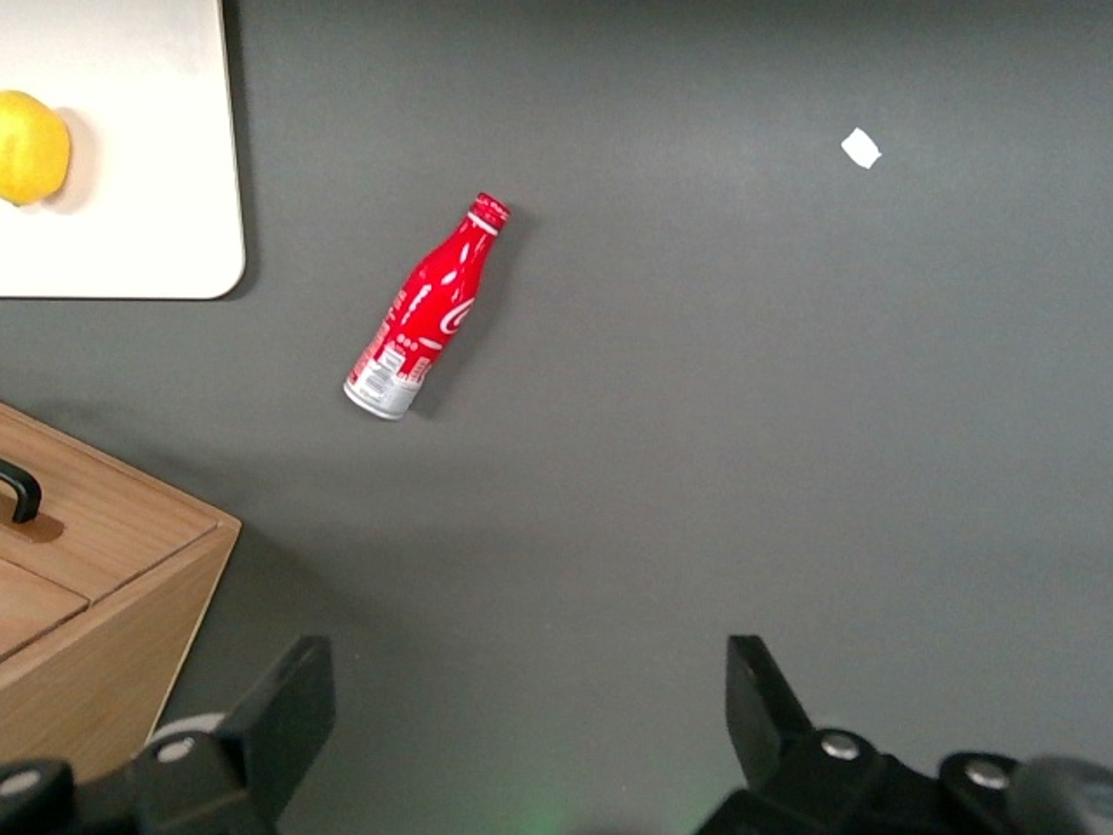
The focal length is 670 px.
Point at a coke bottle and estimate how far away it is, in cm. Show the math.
Pixel: (435, 300)
Endpoints: (368, 409), (494, 201)
Span in pixels = √((494 − 368)² + (409 − 201)²) = 243 px
Actual span ≈ 18.4 cm
Depth = focal length × actual span / span in pixels = 670 × 18.4 / 243 = 50.7 cm
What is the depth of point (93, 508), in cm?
50.7
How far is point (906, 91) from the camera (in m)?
0.502
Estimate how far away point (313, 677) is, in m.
0.130
